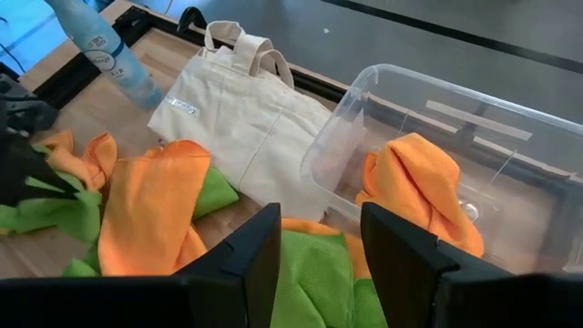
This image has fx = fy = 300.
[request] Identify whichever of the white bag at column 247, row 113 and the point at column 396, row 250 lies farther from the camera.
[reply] The white bag at column 247, row 113.
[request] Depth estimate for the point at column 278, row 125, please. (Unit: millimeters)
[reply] Approx. 463 mm.
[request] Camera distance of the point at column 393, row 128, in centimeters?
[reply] Approx. 43 cm.
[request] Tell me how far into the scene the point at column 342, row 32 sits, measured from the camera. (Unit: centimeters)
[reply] Approx. 188 cm.
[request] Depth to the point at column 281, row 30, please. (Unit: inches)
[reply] Approx. 78 in.
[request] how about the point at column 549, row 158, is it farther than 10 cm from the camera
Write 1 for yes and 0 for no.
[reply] 1
